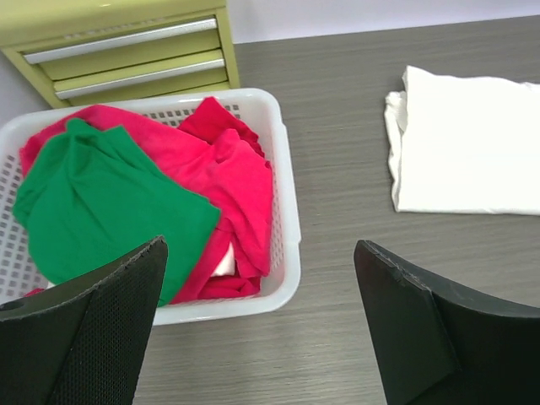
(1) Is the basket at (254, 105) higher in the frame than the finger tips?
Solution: yes
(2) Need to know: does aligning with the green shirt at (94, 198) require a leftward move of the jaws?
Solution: yes
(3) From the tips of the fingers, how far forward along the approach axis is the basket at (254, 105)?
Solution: 270 mm
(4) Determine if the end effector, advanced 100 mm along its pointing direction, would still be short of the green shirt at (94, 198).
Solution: yes
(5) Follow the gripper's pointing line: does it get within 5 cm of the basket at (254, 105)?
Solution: no
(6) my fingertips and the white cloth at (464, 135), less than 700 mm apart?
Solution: yes
